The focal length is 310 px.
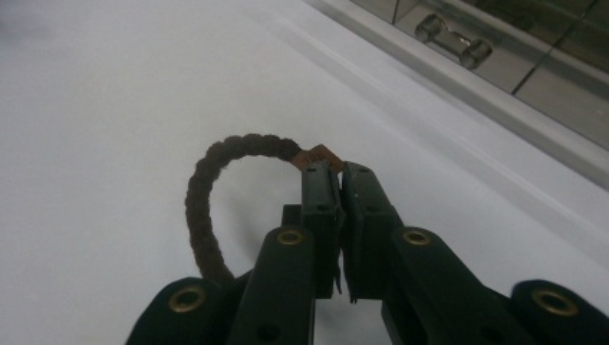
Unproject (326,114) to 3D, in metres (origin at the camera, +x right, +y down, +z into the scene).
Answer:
(0.014, -0.035, 0.186)

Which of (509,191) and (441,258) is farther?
(509,191)

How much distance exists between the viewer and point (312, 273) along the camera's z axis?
6.2 cm

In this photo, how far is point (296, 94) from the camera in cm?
19.4

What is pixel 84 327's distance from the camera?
138 mm

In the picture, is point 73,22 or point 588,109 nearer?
point 588,109

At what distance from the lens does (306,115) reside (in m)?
0.19

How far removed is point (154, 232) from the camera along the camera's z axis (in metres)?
0.16

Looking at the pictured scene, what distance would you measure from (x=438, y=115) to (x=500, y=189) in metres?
0.05

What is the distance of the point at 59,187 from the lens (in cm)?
16.9

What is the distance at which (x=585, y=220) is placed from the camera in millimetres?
152

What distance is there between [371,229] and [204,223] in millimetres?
51

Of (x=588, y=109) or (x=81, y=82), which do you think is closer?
(x=588, y=109)

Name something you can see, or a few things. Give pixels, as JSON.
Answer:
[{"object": "small copper-coloured tag", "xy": [316, 157]}]

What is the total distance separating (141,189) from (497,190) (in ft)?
0.62

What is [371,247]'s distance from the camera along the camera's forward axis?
3.07 inches

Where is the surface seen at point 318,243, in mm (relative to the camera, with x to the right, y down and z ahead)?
(4, 18, 79)

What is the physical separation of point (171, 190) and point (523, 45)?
178 millimetres
